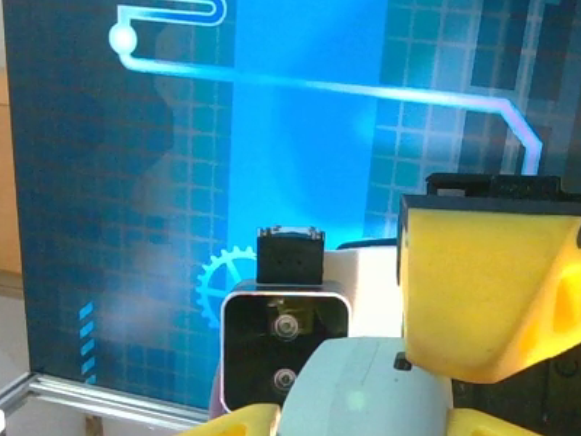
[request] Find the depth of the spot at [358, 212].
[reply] 74.7 cm
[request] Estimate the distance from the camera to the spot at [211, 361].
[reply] 87.3 cm
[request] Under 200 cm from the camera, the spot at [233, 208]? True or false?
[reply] True
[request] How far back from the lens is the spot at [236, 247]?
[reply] 81.3 cm
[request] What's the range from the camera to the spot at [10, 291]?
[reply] 185.5 cm
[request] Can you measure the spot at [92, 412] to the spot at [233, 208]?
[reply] 43.6 cm
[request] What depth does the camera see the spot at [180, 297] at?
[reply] 86.1 cm
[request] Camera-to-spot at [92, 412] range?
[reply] 95.4 cm
